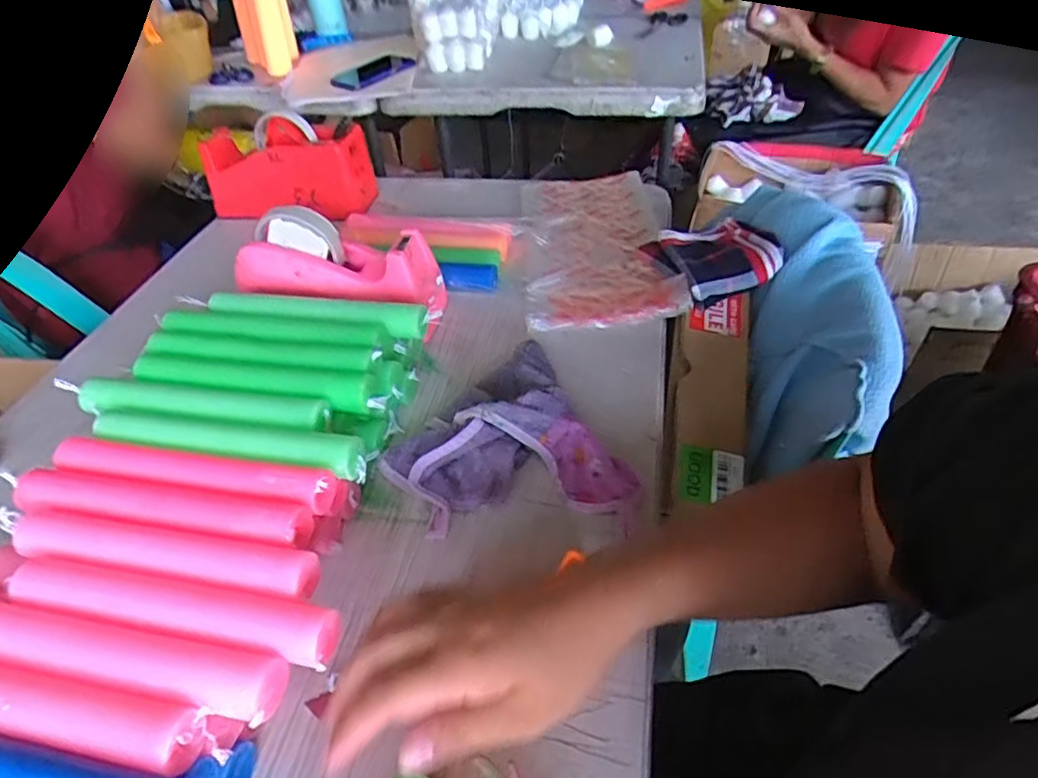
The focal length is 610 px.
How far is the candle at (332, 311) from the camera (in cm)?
51.4
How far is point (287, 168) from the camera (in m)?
0.739
